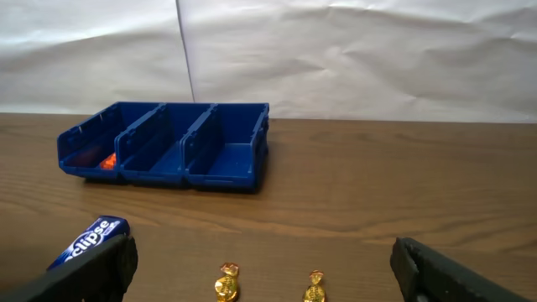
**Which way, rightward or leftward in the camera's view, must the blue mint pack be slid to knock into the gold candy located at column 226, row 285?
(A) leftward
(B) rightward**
(B)

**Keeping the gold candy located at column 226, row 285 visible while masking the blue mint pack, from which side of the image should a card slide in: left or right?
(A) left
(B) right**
(A)

